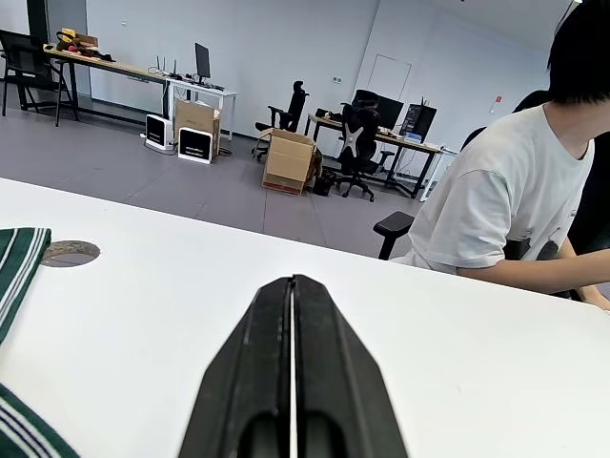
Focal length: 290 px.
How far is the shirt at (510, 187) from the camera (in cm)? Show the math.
True size ≈ 35.4 cm
Edge pixels: (470, 268), (545, 117)
Size in the image = √((545 − 470)² + (268 − 117)²) = 169 px
Depth = focal length × true size ÷ size in the image = 290 × 35.4 ÷ 169 = 60.7 cm
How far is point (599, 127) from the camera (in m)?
0.587
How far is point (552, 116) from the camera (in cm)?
61.6
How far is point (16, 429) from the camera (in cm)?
15.6
